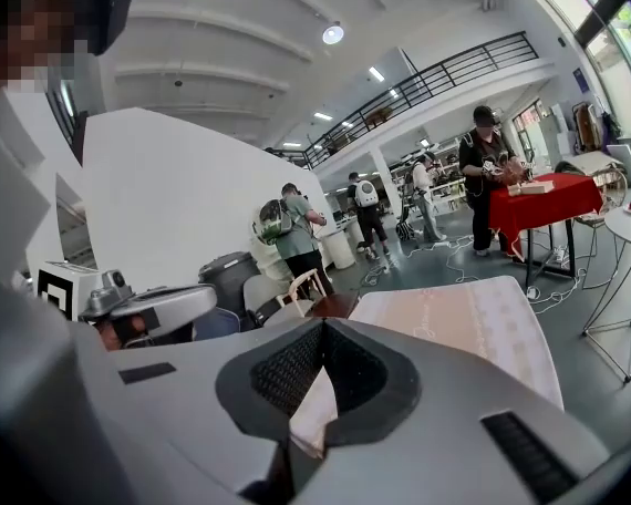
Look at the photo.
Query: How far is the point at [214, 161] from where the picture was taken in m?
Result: Roughly 1.97 m.
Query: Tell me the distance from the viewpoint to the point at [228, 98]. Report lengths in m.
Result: The point at [228, 98] sits about 3.61 m away.
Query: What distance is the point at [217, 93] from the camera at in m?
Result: The point at [217, 93] sits about 3.30 m away.
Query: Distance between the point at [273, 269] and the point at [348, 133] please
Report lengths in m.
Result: About 4.59 m apart.
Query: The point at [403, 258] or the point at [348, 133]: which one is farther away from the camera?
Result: The more distant is the point at [348, 133].
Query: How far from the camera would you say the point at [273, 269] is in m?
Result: It's about 2.09 m away.
